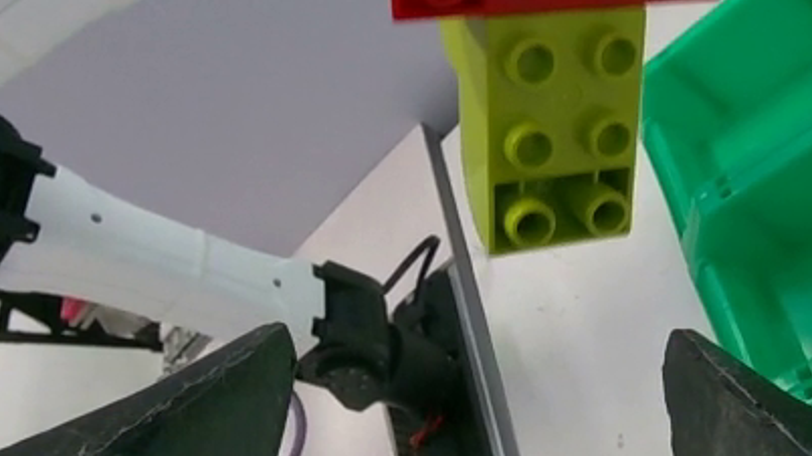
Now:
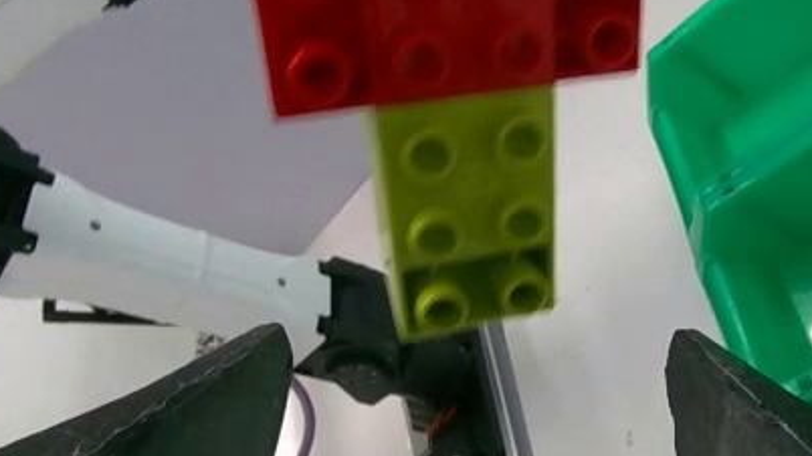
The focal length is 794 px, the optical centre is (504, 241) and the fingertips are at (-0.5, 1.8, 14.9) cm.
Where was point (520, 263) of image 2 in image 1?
[600, 184]
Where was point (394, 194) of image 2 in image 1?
[493, 106]
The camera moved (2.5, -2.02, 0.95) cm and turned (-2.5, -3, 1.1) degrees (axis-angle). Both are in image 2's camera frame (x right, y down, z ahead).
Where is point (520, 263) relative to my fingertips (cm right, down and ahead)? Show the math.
Match in image 1: (600, 184)
Lens distortion: small
Corrected for the turn = (600, 184) rotated by (2.5, 3, -1.1) degrees = (642, 146)
Shift in x = 642 − 520 = 122 px
Pixels from centre = 642 − 504 = 138 px
Depth = (focal length × move right − pixels from centre × move ahead) ÷ shift = (794 × 2.5 − 138 × 0.95) ÷ 122 = (1985 − 131.1) ÷ 122 = 1853.9 ÷ 122 = 15.2 cm
Right of the camera = (x − centre x) × depth ÷ focal length = (520 − 504) × 15.2 ÷ 794 = 0.3 cm
Down from the camera = (y − centre y) × depth ÷ focal length = (263 − 241) × 15.2 ÷ 794 = 0.4 cm
Offset = (right, down, depth) − fingertips = (0.3, 0.4, 15.2) − (-0.5, 1.8, 14.9) = (0.8, -1.4, 0.3) cm
Between the fingers? maybe
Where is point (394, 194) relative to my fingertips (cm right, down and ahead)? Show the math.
Match in image 1: (493, 106)
Lens distortion: small
Corrected for the turn = (493, 106) rotated by (2.5, 3, -1.1) degrees = (532, 70)
Shift in x = 532 − 394 = 138 px
Pixels from centre = 532 − 504 = 28 px
Depth = (focal length × move right − pixels from centre × move ahead) ÷ shift = (794 × 2.5 − 28 × 0.95) ÷ 138 = (1985 − 26.6) ÷ 138 = 1958.4 ÷ 138 = 14.2 cm
Right of the camera = (x − centre x) × depth ÷ focal length = (394 − 504) × 14.2 ÷ 794 = -2.0 cm
Down from the camera = (y − centre y) × depth ÷ focal length = (194 − 241) × 14.2 ÷ 794 = -0.8 cm
Offset = (right, down, depth) − fingertips = (-2.0, -0.8, 14.2) − (-0.5, 1.8, 14.9) = (-1.5, -2.6, -0.7) cm
Between the fingers? no
